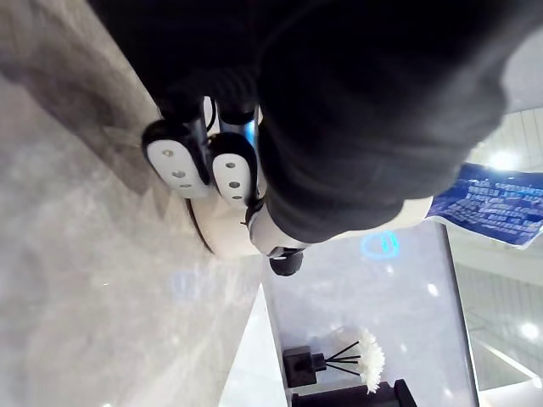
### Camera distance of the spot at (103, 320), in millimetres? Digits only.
74

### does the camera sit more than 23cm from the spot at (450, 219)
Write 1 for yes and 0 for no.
0

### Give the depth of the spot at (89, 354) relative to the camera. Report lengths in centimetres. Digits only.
6.8

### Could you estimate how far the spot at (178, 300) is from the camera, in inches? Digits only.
4.6

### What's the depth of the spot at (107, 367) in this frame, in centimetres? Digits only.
7.3

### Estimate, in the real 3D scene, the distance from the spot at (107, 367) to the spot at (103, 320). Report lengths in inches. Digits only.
0.5

